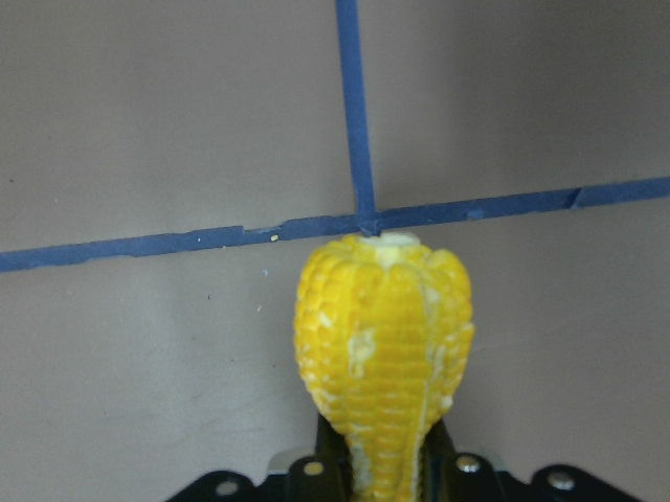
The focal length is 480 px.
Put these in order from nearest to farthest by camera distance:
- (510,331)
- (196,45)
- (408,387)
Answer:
1. (408,387)
2. (196,45)
3. (510,331)

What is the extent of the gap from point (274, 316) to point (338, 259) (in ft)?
0.447

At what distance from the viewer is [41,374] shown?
27.3 cm

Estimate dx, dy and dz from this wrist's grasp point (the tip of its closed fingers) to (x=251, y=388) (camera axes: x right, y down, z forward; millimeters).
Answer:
(-62, 21, 116)

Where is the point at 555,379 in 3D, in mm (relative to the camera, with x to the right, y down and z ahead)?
(124, 74, 278)

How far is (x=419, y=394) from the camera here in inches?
5.24

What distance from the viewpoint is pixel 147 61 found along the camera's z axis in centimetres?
25.2

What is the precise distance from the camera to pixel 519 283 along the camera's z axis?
26.8 cm

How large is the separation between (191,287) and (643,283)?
24.9cm

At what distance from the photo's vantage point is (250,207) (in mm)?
262

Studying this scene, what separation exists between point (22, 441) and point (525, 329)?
296 millimetres

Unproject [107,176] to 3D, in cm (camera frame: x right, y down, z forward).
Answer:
(-12.5, -4.0, 26.1)

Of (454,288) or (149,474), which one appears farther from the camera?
(149,474)

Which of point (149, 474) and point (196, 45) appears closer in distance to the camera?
point (196, 45)

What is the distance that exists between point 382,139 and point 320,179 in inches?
1.53

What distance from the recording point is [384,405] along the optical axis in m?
0.133

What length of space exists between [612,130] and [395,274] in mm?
190

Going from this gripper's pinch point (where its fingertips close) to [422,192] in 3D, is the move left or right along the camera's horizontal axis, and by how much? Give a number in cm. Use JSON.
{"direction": "right", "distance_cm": 3.3}

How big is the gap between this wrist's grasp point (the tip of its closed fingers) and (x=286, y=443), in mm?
141

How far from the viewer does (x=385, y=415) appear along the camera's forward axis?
0.133m

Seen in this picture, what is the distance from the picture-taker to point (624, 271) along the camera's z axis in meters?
0.265

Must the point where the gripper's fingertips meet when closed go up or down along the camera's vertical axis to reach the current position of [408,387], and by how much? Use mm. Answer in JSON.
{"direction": "up", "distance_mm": 21}

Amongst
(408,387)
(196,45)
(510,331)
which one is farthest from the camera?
(510,331)

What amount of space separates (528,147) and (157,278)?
212 millimetres

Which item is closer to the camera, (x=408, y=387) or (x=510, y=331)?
(x=408, y=387)

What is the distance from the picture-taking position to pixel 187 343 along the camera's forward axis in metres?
0.270

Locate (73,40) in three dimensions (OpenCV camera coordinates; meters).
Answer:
(-0.138, -0.109, 0.250)
